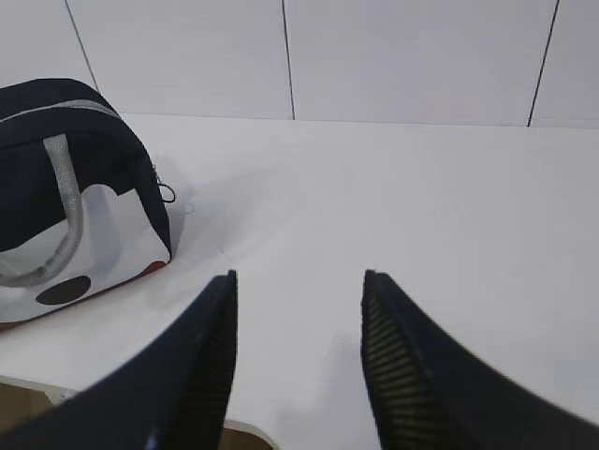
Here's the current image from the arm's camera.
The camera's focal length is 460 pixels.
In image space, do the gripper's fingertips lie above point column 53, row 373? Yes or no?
yes
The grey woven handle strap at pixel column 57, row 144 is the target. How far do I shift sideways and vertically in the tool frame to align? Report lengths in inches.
8.2 left; 1.9 down
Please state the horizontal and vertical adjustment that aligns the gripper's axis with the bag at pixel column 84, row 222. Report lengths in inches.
8.2 left; 5.3 down
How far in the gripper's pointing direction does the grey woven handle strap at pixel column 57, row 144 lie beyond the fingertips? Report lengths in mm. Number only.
306
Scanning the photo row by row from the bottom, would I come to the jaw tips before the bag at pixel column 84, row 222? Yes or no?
yes
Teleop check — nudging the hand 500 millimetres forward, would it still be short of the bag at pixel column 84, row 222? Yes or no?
no
